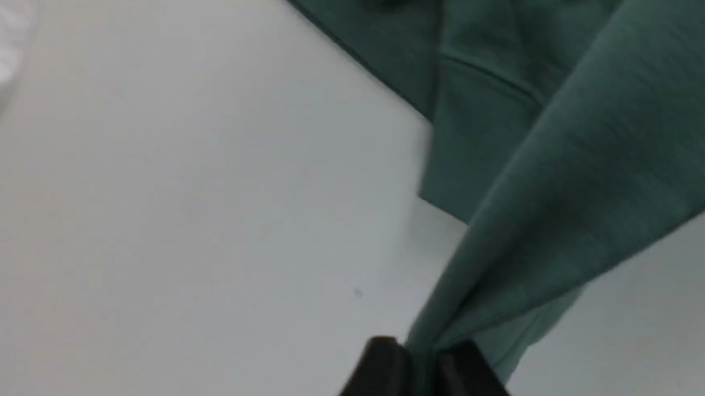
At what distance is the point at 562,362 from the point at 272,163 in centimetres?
16.2

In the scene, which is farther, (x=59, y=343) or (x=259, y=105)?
(x=59, y=343)

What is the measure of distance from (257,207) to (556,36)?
0.167 m

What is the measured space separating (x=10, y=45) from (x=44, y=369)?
20.1 cm

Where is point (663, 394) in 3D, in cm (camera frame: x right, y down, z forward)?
(12.7, 8.1, 29.3)

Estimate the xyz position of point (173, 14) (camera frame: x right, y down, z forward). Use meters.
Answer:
(-0.085, -0.088, 0.359)

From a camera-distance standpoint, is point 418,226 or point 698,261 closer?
point 698,261

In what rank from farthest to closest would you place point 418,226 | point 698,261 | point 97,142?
point 97,142 → point 418,226 → point 698,261

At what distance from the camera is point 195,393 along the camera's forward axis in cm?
41.7

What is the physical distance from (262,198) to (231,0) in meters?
0.094

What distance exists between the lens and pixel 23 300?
467 mm

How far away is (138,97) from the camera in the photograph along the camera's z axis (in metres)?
0.383

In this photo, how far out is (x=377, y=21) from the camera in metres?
0.312

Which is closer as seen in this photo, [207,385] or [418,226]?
[418,226]

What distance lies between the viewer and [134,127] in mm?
390

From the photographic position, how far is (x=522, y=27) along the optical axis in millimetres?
283

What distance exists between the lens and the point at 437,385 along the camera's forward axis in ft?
0.336

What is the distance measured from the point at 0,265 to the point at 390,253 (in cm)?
26.7

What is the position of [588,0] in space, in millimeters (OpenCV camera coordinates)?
(88, -73, 269)

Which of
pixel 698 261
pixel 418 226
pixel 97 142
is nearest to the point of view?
pixel 698 261

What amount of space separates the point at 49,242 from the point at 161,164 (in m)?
0.104

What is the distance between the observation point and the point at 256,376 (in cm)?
39.4

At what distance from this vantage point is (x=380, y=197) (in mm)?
332
